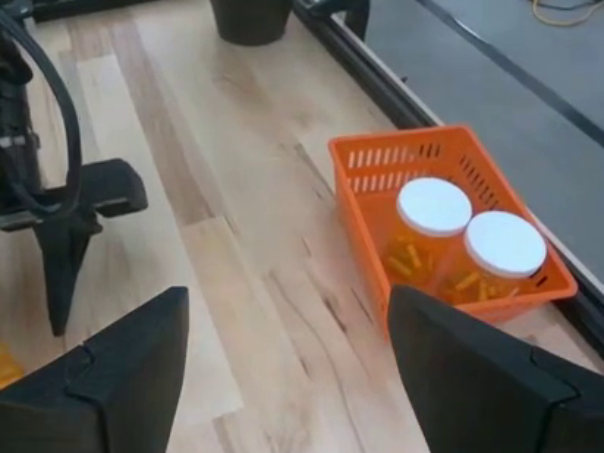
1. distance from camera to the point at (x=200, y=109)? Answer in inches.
18 in
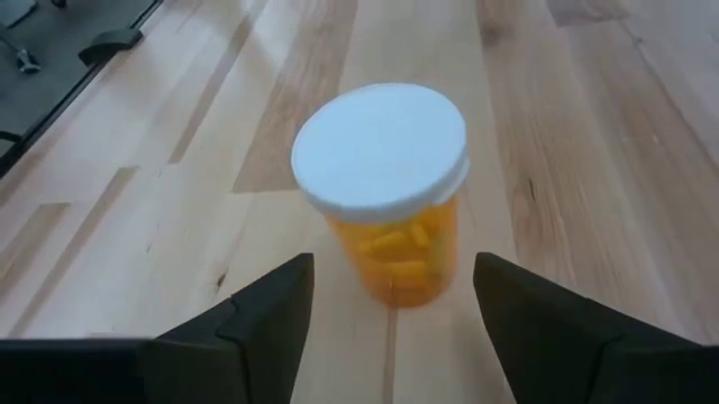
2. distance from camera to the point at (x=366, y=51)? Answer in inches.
10 in
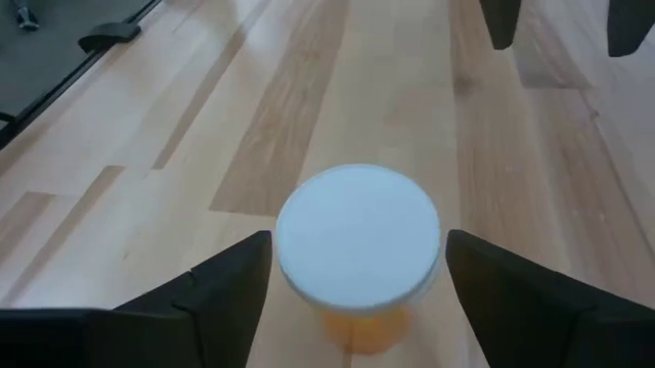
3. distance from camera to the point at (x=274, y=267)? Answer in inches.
6 in
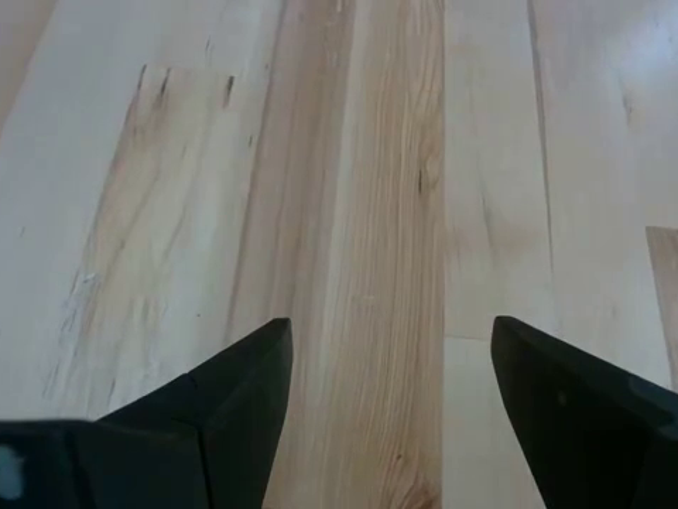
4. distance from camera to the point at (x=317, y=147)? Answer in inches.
7 in
